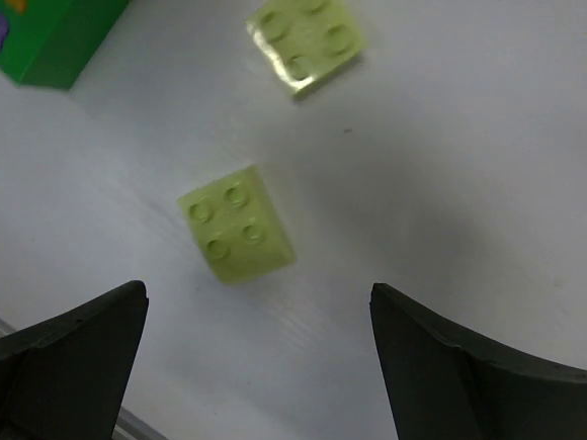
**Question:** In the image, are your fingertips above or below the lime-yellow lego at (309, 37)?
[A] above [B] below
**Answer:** B

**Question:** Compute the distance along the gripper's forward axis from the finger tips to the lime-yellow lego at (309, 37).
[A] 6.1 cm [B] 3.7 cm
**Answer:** A

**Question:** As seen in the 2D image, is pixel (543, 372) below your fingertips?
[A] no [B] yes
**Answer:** B

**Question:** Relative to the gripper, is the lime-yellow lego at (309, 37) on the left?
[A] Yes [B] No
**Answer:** B

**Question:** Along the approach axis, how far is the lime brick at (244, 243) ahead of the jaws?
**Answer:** 2.0 cm

